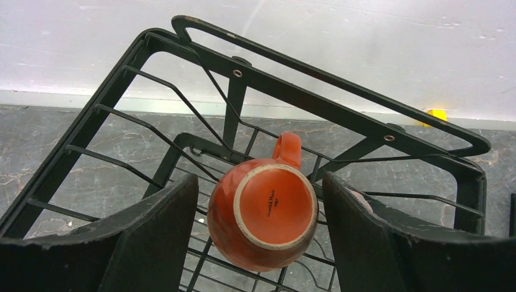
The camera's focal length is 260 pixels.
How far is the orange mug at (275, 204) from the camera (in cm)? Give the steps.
True span ≈ 5.3 cm
Endpoints: (216, 246), (309, 182)
Apparent span = sqrt((309 - 216)^2 + (246 - 182)^2) = 113 px
Depth = focal length * true span / apparent span = 260 * 5.3 / 113 = 12.2 cm
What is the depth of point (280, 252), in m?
0.11
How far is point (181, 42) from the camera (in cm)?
14.0
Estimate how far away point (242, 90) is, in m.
0.18
